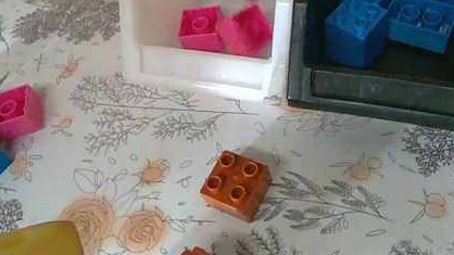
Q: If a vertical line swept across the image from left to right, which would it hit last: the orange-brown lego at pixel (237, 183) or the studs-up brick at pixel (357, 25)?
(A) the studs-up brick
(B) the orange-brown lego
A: A
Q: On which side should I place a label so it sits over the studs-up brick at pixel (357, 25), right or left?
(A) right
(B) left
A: A
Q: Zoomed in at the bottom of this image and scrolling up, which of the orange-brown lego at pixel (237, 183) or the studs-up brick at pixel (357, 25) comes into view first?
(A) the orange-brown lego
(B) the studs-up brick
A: A
